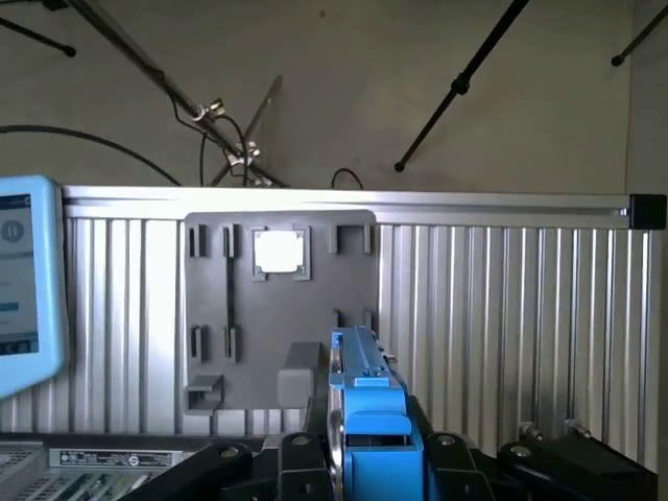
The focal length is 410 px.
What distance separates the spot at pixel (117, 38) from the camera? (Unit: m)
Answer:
~0.386 meters
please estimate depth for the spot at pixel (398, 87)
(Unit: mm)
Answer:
~1305 millimeters
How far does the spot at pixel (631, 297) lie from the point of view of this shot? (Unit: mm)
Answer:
~457 millimeters
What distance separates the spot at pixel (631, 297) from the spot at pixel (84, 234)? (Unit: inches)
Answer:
~24.3 inches
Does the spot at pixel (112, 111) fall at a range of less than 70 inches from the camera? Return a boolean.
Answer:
true
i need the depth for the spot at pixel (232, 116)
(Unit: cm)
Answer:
~129.7 centimeters
